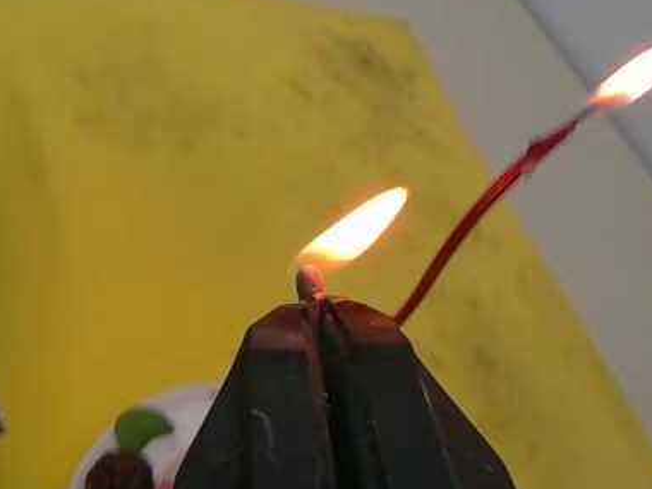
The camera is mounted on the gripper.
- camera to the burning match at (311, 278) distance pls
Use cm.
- 11.0 cm.
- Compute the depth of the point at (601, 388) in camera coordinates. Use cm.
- 38.5 cm.
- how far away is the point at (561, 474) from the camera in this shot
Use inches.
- 12.8 in.
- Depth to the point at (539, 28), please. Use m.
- 0.764 m.
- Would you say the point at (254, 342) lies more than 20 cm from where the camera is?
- No.
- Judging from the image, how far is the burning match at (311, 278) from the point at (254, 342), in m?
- 0.032 m.
